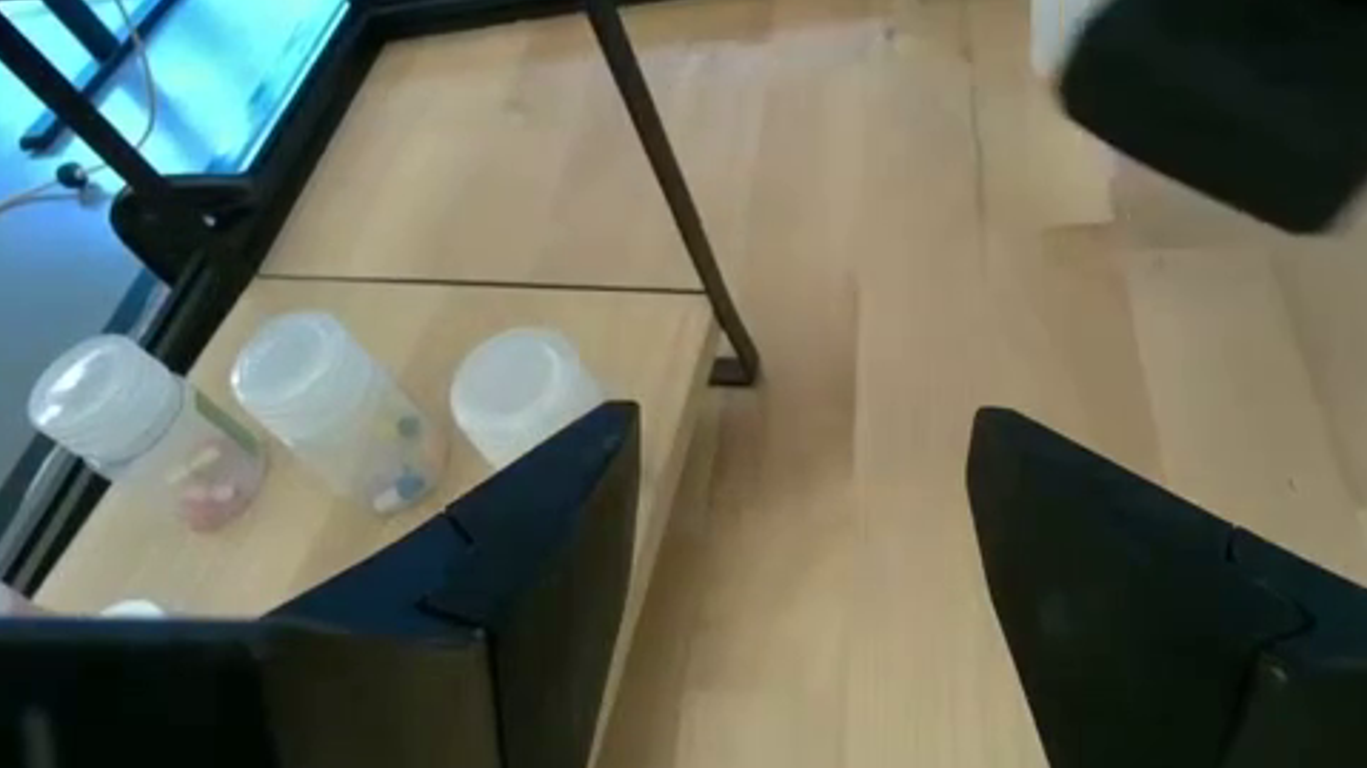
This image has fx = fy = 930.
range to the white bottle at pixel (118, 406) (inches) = 10.1
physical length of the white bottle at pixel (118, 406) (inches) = 2.6
